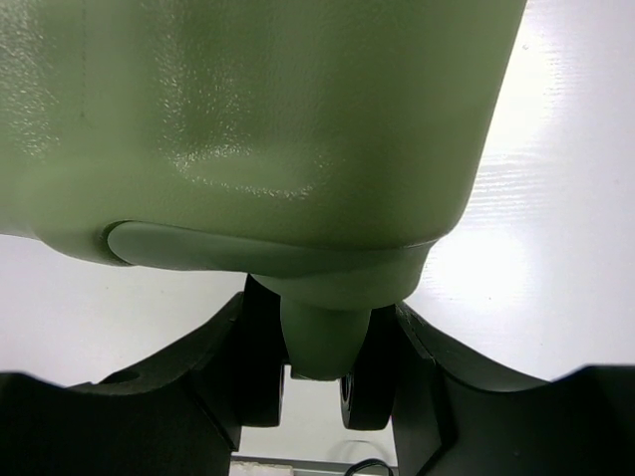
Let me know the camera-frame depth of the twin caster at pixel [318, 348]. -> About 10.2 cm
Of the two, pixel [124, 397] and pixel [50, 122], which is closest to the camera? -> Pixel [124, 397]
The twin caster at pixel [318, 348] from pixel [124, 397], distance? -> About 6.0 cm
